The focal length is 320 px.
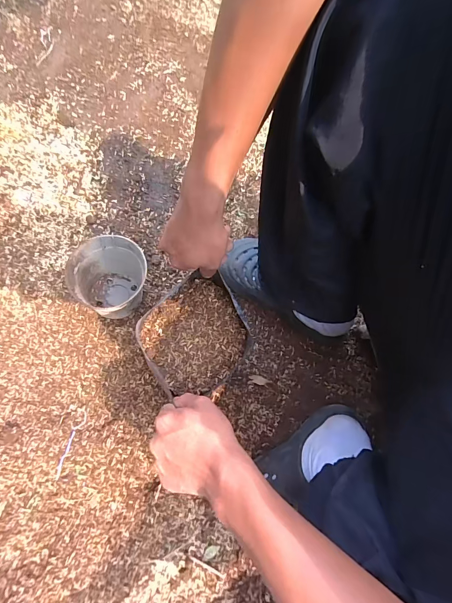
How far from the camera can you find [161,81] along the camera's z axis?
692 mm

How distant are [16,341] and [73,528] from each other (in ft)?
1.045

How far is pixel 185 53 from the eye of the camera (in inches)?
27.50

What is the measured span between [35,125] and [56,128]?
5.1cm

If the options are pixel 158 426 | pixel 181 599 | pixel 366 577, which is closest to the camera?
pixel 366 577

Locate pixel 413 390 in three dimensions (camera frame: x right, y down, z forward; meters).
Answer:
(0.330, 0.158, 0.589)

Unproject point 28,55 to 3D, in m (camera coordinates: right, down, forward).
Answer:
(-0.456, -0.566, 0.690)

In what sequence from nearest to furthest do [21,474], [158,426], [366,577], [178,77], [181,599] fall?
1. [366,577]
2. [158,426]
3. [21,474]
4. [181,599]
5. [178,77]

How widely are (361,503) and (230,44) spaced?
0.464m

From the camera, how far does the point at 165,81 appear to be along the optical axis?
0.692 meters

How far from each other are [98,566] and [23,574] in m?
0.104

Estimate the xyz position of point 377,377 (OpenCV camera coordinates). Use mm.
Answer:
(274, 138, 602)

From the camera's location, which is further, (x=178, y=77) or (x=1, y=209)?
(x=178, y=77)

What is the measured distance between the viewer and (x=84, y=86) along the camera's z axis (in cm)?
68.3

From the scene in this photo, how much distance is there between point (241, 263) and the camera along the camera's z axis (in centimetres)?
57.3

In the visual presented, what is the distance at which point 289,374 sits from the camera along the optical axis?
58.9cm

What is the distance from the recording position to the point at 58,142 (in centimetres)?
64.1

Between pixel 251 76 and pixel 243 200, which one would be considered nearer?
pixel 251 76

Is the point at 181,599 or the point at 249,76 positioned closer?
the point at 249,76

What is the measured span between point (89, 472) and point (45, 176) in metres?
0.559

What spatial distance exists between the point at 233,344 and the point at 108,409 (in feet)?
0.852

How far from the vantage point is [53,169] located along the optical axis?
0.620 metres

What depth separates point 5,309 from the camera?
550mm
